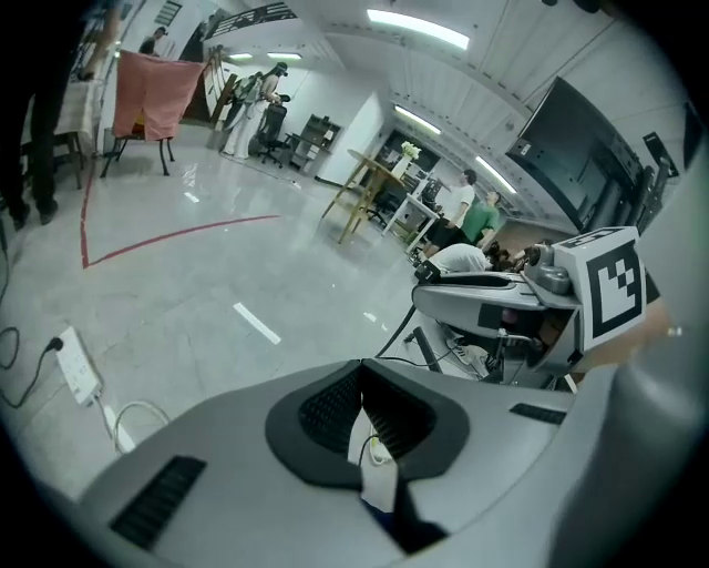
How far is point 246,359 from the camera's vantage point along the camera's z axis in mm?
424

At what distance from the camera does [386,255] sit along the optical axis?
1904 mm

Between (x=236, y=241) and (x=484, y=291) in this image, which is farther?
(x=236, y=241)

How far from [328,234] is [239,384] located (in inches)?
50.73

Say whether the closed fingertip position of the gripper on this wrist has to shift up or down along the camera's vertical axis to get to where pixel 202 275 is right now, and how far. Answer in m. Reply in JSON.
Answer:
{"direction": "up", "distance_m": 0.064}

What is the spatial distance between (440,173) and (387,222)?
2705 millimetres

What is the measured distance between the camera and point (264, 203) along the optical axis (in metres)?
1.229

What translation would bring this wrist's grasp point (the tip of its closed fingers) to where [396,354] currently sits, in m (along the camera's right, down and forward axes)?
(0.193, 0.338, 0.693)

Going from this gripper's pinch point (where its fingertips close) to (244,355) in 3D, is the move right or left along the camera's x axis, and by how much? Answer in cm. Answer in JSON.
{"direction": "left", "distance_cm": 35.5}

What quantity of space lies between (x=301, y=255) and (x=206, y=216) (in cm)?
62.4

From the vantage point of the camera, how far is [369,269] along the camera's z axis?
1.382 m

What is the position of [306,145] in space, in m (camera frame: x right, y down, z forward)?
(-1.090, -2.853, 2.951)

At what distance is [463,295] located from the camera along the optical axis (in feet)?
0.354

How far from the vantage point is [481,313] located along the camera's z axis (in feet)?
0.321

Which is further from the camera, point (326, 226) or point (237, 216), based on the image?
point (326, 226)

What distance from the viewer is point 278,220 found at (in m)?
1.157

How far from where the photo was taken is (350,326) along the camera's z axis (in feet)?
2.561

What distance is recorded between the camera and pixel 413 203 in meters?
2.227

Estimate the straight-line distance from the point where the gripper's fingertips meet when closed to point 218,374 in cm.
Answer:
50.5

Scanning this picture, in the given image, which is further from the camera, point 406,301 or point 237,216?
point 406,301

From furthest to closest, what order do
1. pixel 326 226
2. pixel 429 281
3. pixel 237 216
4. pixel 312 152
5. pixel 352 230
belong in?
1. pixel 312 152
2. pixel 352 230
3. pixel 326 226
4. pixel 237 216
5. pixel 429 281

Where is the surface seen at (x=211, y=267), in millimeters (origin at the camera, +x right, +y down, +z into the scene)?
(-606, -44, 562)

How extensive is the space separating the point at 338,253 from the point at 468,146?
161.17 inches

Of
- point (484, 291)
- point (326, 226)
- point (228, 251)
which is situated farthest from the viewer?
point (326, 226)

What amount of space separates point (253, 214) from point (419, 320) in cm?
144.2

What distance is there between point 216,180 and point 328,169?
281.2 centimetres

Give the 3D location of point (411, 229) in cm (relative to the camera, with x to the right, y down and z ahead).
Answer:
(109.2, -99.2, 318.2)
